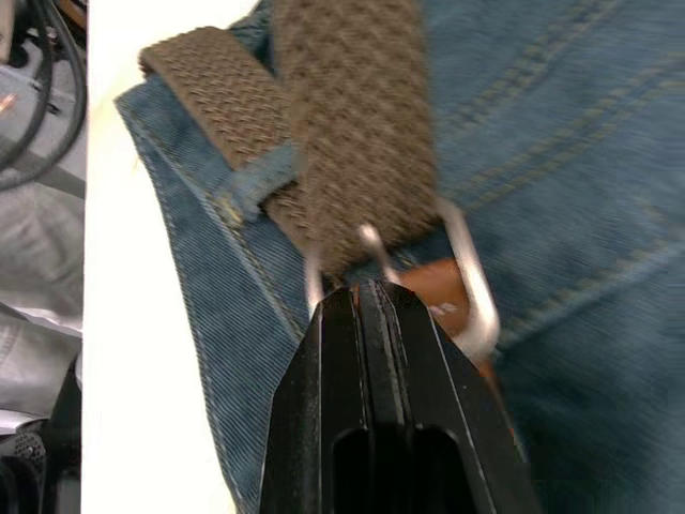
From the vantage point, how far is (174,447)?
0.426ft

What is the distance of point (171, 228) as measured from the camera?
146 millimetres

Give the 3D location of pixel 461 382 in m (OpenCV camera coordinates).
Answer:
(0.018, 0.019, 0.062)

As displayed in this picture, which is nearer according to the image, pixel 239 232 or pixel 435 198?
pixel 435 198

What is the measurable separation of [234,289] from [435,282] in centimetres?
6.3

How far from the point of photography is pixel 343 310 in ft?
0.248

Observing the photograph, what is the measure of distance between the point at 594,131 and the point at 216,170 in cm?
11.1

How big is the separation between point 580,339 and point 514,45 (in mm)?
97

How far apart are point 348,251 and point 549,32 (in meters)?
0.101

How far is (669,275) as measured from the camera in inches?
3.55

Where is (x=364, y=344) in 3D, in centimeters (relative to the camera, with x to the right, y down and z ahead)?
(0.3, 1.5, 6.7)

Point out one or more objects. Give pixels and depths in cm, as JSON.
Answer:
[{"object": "prong", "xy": [375, 252], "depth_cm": 9.6}]

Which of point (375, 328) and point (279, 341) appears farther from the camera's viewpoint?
point (279, 341)

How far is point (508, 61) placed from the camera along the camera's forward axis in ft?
0.440

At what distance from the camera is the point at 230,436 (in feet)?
0.355

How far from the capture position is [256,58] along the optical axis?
0.509 ft

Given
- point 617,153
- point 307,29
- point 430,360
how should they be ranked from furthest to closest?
point 617,153 > point 307,29 > point 430,360

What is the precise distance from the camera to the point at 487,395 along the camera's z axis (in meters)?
0.062
